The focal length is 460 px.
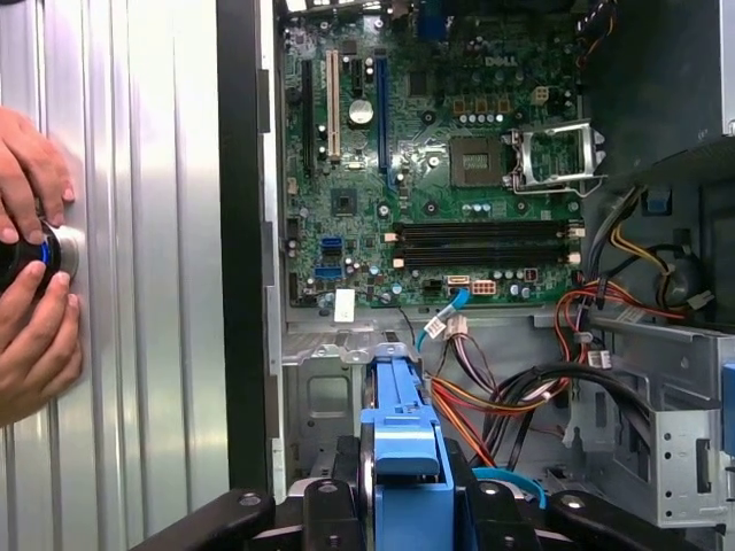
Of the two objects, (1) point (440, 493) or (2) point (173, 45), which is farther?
(2) point (173, 45)

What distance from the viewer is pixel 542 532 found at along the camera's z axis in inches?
4.14

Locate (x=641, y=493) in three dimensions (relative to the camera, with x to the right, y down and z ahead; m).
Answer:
(0.186, 0.143, 0.304)

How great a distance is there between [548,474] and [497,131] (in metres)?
0.293

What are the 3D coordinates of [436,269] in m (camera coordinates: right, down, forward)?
(0.057, -0.010, 0.374)

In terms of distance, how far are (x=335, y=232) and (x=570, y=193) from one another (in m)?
0.197

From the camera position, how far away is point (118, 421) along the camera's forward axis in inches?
15.57

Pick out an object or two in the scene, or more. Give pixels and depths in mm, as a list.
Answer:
- blue rail (405,435): 128 mm

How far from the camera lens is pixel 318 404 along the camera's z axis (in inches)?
15.37

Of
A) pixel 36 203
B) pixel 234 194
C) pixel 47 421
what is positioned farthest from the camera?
pixel 47 421

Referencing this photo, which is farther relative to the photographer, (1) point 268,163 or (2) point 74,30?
(2) point 74,30

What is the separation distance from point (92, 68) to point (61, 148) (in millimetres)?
76

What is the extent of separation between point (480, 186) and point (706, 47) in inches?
6.58

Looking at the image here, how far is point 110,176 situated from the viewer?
1.296 feet

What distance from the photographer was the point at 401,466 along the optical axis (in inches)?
4.64

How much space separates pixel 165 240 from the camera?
0.396m

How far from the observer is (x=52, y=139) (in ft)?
1.294

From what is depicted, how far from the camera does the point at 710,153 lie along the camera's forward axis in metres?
0.269
